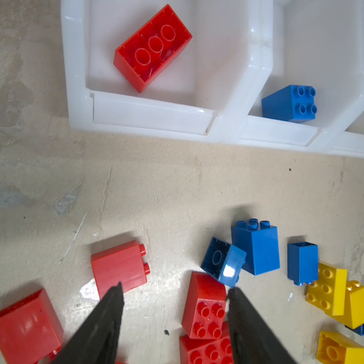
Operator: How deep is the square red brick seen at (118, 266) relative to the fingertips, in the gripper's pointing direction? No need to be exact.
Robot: 6 centimeters.
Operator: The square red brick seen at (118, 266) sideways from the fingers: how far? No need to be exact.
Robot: Roughly 4 centimeters left.
